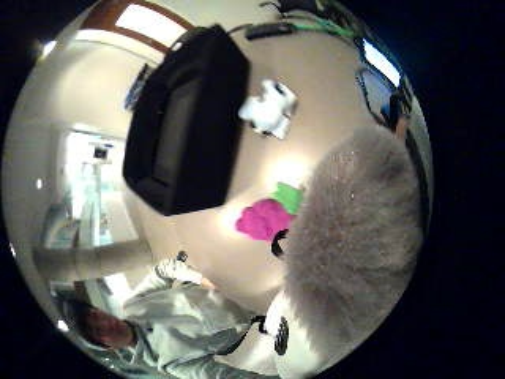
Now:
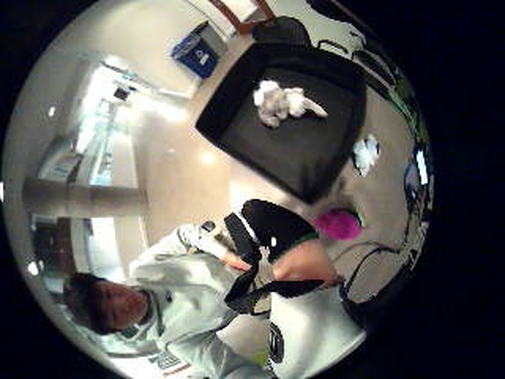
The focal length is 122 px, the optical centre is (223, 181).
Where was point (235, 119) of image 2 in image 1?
[161, 150]
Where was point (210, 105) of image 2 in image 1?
[131, 149]
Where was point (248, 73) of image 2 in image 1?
[156, 106]
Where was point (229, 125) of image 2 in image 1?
[158, 157]
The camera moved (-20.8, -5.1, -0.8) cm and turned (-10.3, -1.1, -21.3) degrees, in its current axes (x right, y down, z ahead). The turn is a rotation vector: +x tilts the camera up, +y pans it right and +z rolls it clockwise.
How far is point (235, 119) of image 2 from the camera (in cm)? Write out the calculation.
Same point in image 1: (161, 150)
Lens distortion: too large to triangulate
Depth by eye ≈ 41.9 cm
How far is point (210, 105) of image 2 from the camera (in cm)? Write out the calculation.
Same point in image 1: (131, 149)
Lens distortion: too large to triangulate
Depth by eye ≈ 34.0 cm
